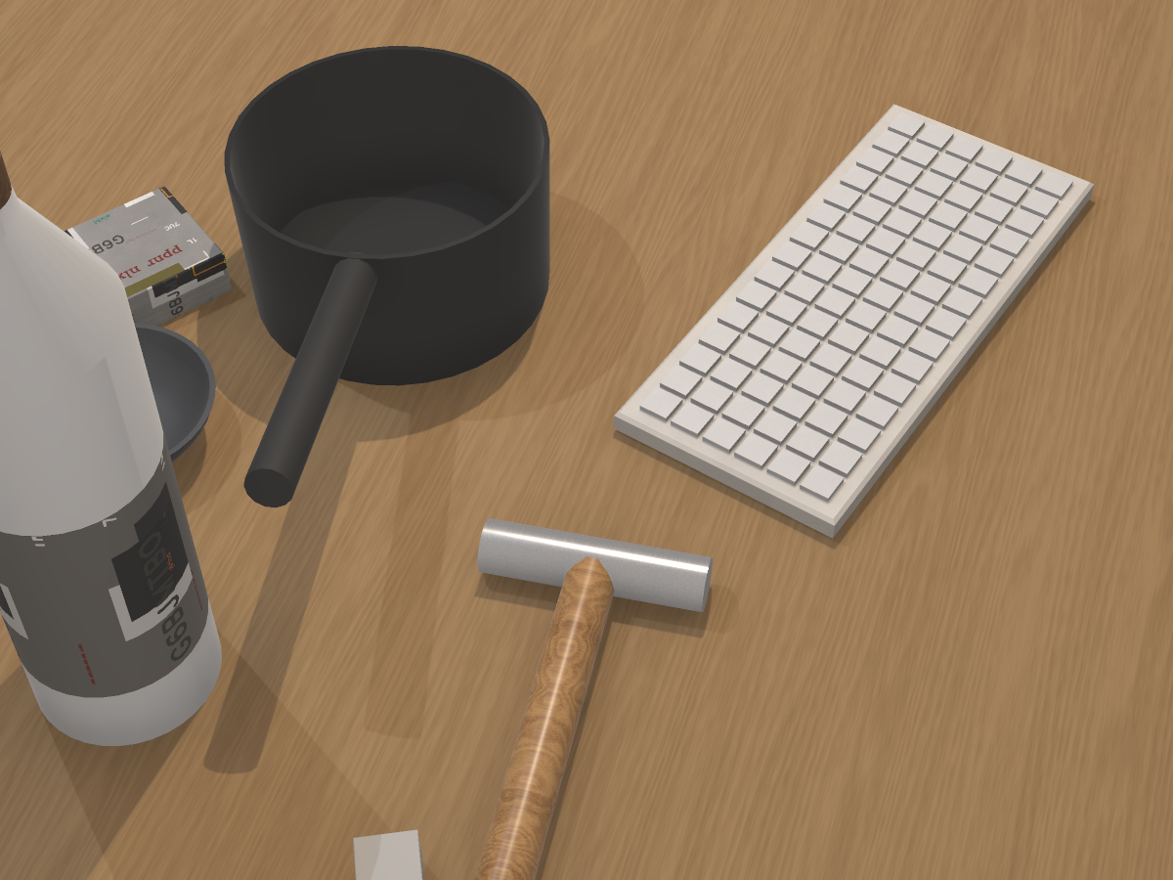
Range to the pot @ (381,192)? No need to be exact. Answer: Roughly 1116 mm.
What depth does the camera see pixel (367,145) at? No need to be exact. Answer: Roughly 1102 mm.
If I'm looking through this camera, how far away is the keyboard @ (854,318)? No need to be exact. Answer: Roughly 1026 mm.
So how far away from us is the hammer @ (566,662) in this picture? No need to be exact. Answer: Roughly 872 mm.
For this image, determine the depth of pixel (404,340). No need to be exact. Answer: Roughly 994 mm.
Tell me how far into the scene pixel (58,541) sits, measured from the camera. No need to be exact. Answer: Roughly 762 mm.
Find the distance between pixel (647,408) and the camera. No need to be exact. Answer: Roughly 985 mm.
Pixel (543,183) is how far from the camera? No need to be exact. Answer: Roughly 995 mm.
